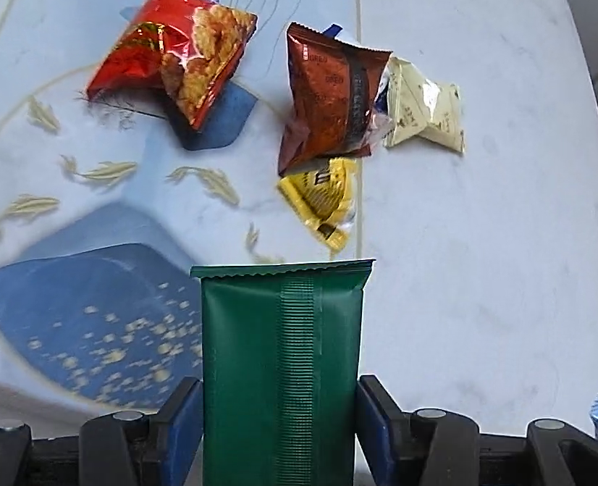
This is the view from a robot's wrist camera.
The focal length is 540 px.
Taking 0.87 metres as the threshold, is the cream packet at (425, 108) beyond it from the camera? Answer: Nope.
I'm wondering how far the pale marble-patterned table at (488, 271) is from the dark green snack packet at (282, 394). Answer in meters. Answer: Around 0.316 metres.
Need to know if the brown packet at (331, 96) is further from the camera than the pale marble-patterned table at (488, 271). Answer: Nope.
